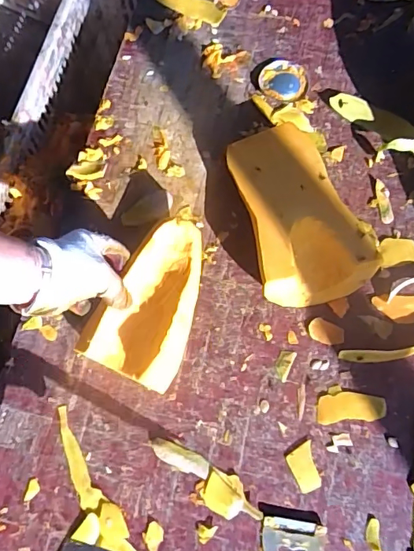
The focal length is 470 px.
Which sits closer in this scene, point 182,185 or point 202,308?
point 202,308

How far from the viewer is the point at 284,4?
67.1 cm

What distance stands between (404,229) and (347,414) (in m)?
0.23

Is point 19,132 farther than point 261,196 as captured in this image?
Yes

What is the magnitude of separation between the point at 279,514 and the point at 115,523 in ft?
0.52

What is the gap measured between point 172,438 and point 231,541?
0.360 ft

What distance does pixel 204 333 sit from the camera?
1.692 feet

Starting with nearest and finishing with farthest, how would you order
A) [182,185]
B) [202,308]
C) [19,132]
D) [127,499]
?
[127,499]
[202,308]
[182,185]
[19,132]

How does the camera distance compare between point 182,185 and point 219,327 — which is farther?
point 182,185

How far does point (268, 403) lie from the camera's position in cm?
49.1

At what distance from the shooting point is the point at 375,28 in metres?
0.65

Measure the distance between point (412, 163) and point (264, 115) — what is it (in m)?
0.19

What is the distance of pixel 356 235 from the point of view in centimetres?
47.4

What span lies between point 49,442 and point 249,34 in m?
0.58

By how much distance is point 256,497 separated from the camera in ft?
1.51

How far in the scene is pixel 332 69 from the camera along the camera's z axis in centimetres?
63.3

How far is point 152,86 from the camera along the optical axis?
63.3 centimetres

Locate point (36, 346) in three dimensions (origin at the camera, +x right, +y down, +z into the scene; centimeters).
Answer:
(-18.8, 7.8, 51.8)

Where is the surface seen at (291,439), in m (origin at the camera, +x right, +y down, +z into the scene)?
(0.086, 0.168, 0.479)

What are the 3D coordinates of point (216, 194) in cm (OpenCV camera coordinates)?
(1.2, -9.8, 56.7)

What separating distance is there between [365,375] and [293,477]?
0.13 metres

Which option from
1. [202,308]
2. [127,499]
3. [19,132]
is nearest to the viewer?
[127,499]

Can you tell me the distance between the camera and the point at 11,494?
46.9 centimetres
